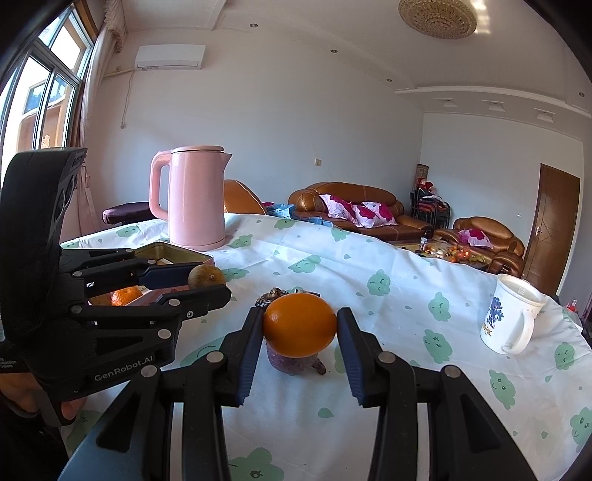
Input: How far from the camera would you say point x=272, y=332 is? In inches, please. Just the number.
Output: 4.3
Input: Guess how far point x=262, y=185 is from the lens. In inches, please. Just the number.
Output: 104.5
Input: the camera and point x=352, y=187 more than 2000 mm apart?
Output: Yes.
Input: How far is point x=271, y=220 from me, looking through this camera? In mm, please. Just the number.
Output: 545
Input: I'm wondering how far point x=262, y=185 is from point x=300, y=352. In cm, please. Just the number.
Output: 273.7
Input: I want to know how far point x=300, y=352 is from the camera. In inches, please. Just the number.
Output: 4.2
